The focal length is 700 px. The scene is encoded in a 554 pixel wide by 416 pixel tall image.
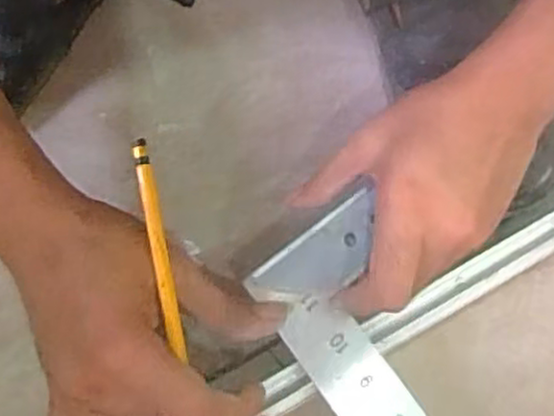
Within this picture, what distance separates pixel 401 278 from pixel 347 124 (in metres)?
0.170

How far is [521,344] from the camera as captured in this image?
17.37 inches

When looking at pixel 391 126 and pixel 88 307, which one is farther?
pixel 391 126

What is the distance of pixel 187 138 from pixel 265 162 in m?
0.055

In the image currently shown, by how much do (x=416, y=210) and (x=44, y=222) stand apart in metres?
0.181

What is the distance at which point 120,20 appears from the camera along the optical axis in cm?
50.2

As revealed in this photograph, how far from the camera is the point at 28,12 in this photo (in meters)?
0.440

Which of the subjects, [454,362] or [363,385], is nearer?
[363,385]

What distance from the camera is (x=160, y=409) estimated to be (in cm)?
33.0

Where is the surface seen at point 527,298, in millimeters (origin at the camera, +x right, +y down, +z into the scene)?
(157, 54, 451)

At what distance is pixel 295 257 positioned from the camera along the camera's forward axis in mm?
388

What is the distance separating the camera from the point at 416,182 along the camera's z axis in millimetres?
345

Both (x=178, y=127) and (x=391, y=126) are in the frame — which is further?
(x=178, y=127)

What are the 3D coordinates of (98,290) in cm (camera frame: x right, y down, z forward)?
(-8.2, 3.7, 33.1)

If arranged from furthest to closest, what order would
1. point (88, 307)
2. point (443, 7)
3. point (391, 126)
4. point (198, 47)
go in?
point (198, 47), point (443, 7), point (391, 126), point (88, 307)

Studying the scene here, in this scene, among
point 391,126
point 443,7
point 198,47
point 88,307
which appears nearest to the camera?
point 88,307

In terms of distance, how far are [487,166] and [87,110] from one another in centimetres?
27.0

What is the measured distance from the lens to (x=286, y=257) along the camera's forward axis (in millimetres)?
386

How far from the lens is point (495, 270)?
0.411 metres

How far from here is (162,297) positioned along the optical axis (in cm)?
34.4

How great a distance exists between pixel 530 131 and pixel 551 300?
0.132 m

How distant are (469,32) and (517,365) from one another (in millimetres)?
210

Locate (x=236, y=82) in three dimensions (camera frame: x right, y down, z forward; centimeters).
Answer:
(-2.9, -9.1, 49.2)
